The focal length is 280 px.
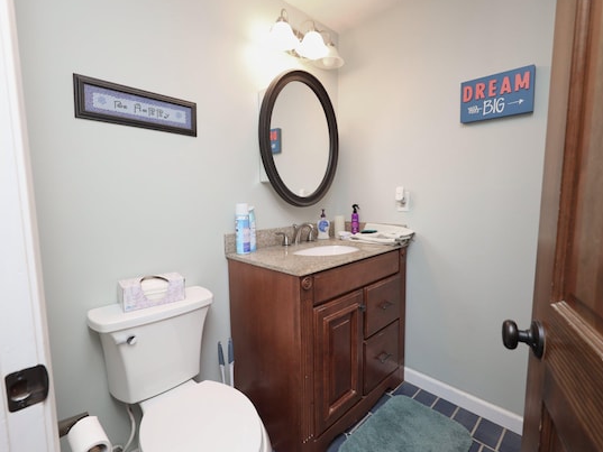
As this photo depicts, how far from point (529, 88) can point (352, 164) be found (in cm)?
101

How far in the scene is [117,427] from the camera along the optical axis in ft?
3.88

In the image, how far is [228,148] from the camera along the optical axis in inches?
57.8

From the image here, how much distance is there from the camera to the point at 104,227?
1.12 metres

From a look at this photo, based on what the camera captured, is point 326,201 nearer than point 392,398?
No

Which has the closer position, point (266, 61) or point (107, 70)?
point (107, 70)

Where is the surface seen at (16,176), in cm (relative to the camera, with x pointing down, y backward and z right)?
(-7, -42, -42)

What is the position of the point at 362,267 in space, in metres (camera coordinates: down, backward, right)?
(0.21, -1.42, 0.31)

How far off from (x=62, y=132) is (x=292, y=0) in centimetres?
142

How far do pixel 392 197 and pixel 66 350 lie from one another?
1762 mm

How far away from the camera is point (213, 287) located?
1.44 meters

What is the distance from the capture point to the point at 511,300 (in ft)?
4.61

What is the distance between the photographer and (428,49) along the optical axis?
159cm

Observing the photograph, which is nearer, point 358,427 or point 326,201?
point 358,427

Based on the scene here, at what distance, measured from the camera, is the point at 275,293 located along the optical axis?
1221mm

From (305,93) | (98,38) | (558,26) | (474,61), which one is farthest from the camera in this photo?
(305,93)

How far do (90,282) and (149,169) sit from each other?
1.64 ft

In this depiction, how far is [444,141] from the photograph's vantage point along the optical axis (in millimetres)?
1566

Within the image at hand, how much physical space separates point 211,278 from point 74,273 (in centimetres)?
55

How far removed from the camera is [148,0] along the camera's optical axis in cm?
117

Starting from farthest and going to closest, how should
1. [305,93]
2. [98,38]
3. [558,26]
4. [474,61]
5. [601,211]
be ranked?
[305,93] > [474,61] > [98,38] > [558,26] > [601,211]

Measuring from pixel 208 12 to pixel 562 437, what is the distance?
185cm

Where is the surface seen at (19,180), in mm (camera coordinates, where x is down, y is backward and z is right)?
(-70, -429, -424)
